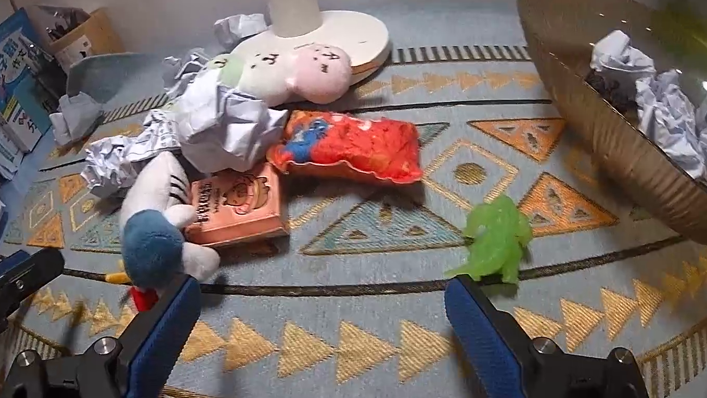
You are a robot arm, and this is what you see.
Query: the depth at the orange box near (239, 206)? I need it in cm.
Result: 16.8 cm or so.
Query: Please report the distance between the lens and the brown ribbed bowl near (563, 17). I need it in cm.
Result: Around 18.8 cm.
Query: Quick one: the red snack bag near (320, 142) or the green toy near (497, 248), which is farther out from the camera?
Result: The red snack bag is further away.
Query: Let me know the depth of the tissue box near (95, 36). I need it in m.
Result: Somewhere near 0.311 m.
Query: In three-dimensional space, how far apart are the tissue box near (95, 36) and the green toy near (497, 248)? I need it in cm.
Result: approx 47.5 cm
